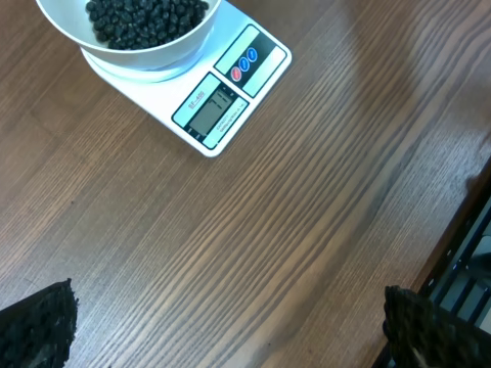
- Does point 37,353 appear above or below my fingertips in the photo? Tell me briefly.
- Point 37,353 appears below the fingertips in the photo.
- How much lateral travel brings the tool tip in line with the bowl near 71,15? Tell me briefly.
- Close to 15.6cm to the left.
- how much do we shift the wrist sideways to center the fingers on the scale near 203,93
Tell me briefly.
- 3.6cm to the left or so.
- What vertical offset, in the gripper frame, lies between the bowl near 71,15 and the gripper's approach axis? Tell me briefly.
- I'd say 7.9cm up.
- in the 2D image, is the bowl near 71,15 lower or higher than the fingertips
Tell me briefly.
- The bowl near 71,15 is higher in the 2D image.
